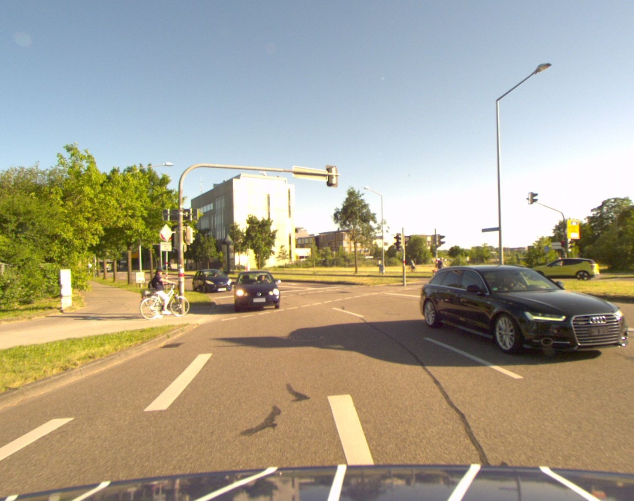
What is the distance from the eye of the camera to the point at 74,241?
76.6 ft

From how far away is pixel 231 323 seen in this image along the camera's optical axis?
12452mm

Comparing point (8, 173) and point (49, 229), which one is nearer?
point (49, 229)

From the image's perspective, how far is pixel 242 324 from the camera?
12002 millimetres

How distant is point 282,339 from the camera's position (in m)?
9.27

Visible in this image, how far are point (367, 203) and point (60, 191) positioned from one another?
33.7 metres

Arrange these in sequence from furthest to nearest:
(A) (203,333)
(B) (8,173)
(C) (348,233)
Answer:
(C) (348,233) > (B) (8,173) > (A) (203,333)

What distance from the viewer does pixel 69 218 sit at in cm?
2274

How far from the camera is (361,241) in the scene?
5073cm

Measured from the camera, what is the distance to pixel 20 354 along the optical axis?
27.4 ft

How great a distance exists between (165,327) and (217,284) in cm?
1343

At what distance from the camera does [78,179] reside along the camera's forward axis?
22.7 m

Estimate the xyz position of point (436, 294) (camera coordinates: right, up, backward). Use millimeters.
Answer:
(2728, -977, -8630)

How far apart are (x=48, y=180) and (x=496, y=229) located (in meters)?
26.7

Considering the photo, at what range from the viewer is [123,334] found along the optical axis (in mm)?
10241

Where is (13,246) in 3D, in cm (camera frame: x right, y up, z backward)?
(-1325, 13, -1841)

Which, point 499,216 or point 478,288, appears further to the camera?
point 499,216

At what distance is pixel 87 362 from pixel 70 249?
19036 mm

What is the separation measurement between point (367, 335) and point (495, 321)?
3.24 m

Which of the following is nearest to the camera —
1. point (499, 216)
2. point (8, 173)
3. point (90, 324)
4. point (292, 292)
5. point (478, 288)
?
point (478, 288)

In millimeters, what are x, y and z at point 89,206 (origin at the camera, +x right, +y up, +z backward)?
(-12260, 2369, -22684)

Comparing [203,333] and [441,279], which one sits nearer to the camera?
[441,279]

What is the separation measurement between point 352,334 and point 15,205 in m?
17.8
